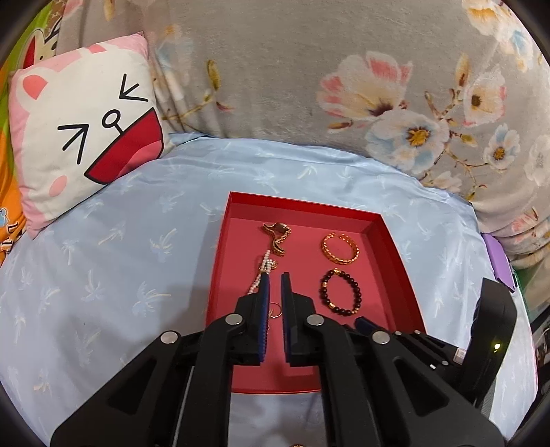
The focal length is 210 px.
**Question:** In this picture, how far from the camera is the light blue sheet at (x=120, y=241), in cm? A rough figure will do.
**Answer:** 24

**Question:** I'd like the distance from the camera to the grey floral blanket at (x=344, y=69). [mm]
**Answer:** 310

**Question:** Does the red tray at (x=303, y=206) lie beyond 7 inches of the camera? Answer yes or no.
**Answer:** Yes.

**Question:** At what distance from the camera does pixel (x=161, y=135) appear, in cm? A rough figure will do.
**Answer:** 37

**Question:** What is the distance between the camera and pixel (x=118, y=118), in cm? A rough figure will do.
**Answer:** 26

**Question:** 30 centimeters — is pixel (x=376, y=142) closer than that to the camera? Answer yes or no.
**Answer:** No.

